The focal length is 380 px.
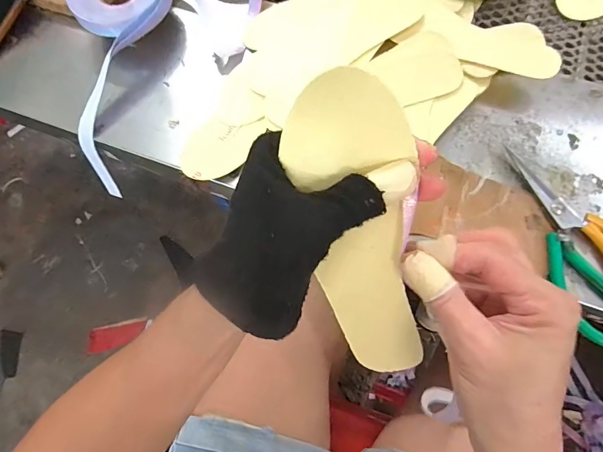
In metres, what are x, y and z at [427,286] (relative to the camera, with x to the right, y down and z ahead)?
(0.065, 0.031, 0.196)

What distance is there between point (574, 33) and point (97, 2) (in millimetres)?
536

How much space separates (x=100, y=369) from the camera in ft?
0.795

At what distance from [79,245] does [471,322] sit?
47.72 inches

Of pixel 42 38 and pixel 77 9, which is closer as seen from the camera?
pixel 77 9

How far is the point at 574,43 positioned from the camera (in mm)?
436

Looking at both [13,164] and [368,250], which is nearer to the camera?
[368,250]

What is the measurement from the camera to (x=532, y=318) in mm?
183

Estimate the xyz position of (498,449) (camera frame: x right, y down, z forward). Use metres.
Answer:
(0.094, 0.107, 0.181)

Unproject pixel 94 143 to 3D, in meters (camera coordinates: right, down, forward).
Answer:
(-0.222, -0.089, 0.415)

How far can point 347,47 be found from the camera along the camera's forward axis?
39.6 cm

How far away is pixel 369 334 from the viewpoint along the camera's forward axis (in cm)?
24.6

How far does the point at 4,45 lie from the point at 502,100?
1.854 ft

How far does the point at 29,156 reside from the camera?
1254mm

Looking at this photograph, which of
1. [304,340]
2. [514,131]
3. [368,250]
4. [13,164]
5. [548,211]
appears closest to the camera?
[368,250]

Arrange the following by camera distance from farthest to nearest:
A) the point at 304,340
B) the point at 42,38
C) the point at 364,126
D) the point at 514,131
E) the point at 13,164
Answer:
the point at 13,164 > the point at 42,38 > the point at 304,340 > the point at 514,131 > the point at 364,126

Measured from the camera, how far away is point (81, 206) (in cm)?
115.5

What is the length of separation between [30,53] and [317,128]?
0.486m

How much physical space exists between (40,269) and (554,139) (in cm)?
125.9

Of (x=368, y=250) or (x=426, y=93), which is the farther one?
(x=426, y=93)

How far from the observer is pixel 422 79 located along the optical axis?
1.246ft

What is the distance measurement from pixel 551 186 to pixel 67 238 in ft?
4.062

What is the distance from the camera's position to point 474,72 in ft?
1.228
